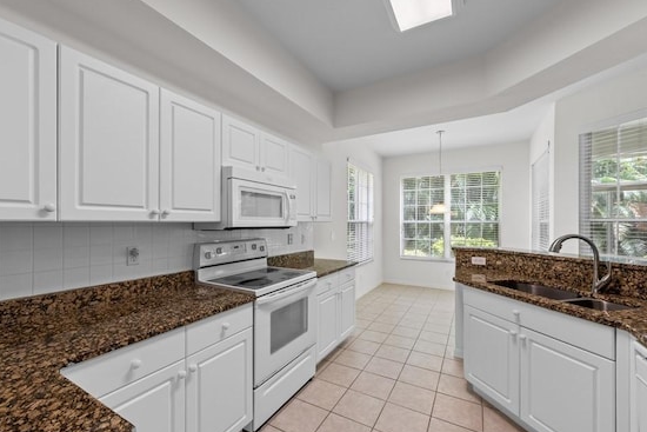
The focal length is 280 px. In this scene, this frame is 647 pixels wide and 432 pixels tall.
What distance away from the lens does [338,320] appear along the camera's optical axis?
2.86 m

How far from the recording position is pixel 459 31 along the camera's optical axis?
216cm

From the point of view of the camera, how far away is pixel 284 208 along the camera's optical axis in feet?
8.02

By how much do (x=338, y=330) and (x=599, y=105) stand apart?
11.3 ft

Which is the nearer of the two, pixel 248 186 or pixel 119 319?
pixel 119 319

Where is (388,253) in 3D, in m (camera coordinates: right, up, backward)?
(1.40, -0.83, -6.18)

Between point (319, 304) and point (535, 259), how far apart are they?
5.87 feet

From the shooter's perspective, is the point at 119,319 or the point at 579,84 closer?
the point at 119,319

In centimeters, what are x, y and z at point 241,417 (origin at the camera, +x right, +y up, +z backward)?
(-49, -121, -165)

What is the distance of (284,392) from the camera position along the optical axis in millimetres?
2013

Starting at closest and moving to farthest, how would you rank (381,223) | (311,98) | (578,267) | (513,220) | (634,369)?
(634,369)
(578,267)
(311,98)
(513,220)
(381,223)

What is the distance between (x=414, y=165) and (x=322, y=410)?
494 cm

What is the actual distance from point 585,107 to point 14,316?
4764 millimetres

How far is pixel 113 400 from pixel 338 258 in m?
3.29

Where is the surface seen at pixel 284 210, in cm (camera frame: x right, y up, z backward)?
(-35, 5, -245)

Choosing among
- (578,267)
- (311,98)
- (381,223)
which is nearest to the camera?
(578,267)

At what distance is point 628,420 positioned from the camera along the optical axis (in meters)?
1.29

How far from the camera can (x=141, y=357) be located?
46.4 inches

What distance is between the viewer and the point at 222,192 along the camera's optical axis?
1966 millimetres

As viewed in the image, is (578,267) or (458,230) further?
(458,230)

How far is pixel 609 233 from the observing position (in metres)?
2.85

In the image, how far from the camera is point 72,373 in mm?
973

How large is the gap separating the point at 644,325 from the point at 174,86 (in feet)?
9.53
